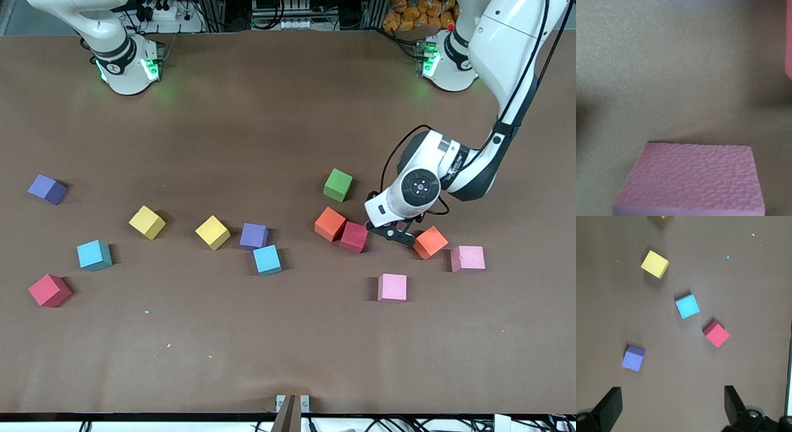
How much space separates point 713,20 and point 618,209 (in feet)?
0.31

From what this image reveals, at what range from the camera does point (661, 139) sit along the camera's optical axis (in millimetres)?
167

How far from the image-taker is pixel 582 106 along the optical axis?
166 mm

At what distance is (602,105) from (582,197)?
6.2 centimetres

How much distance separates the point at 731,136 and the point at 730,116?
12 millimetres

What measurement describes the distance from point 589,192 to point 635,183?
70mm

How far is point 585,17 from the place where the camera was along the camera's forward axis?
0.501ft

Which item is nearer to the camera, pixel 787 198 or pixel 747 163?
pixel 747 163

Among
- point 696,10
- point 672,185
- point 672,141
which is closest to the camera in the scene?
point 672,185

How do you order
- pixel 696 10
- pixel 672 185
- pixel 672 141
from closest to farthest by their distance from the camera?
pixel 672 185 < pixel 696 10 < pixel 672 141

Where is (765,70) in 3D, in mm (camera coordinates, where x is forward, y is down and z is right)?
(150, -19, 42)

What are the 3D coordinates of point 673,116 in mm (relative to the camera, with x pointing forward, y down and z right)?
(162, 5, -5)

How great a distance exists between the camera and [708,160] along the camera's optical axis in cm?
14.6

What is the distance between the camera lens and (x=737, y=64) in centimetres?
15.0

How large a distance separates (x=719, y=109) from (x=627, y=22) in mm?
63

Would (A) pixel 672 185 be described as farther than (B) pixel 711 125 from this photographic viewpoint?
No

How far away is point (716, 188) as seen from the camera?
4.77 inches

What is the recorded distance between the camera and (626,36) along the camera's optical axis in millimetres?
153

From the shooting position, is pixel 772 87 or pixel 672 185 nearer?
pixel 672 185

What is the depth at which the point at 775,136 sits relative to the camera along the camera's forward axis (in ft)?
0.52

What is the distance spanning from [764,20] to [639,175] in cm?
9.4

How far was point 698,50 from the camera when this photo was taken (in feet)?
0.49

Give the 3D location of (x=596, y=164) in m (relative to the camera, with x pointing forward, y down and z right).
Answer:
(0.176, 0.033, -0.050)
